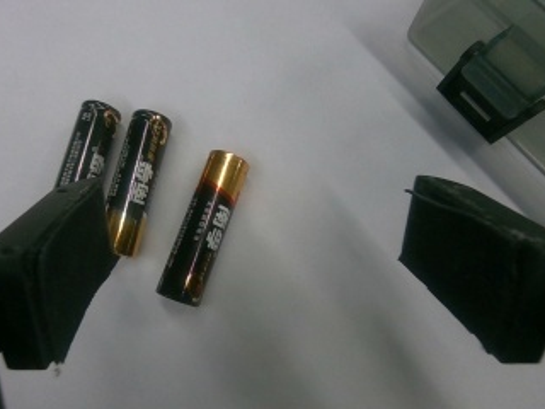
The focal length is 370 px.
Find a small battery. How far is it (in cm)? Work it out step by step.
Position in the image: (193, 254)
Opposite edges: (176, 301), (230, 153)
Apparent size = sqrt((230 - 176)^2 + (301 - 153)^2) = 158 px
Physical size ≈ 4.9 cm
Depth = focal length * physical size / apparent size = 370 * 4.9 / 158 = 11.5 cm
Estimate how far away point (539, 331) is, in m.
0.066
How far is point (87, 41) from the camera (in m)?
0.147
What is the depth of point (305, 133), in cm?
13.1
